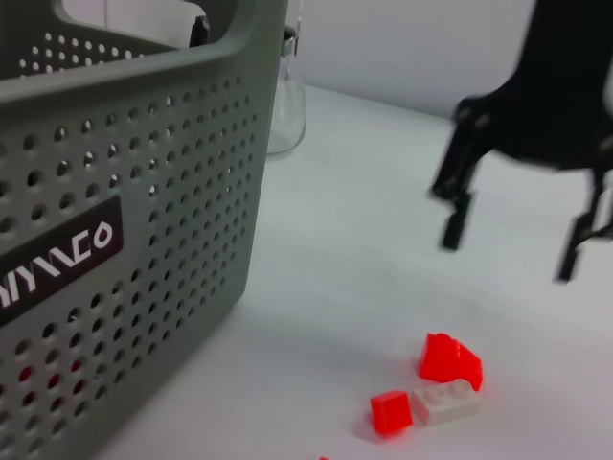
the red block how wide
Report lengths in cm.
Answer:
3.1
